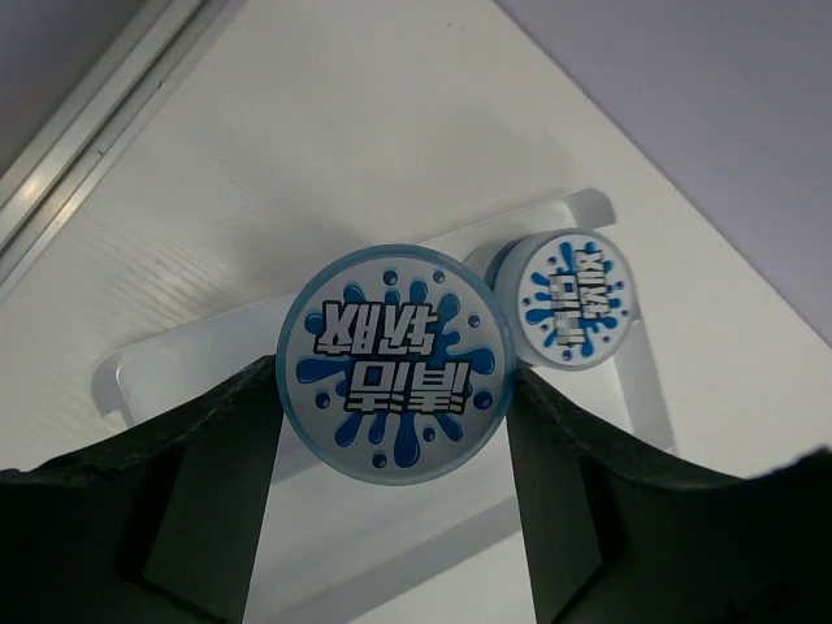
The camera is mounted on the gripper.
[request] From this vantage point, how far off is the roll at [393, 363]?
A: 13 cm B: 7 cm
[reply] A
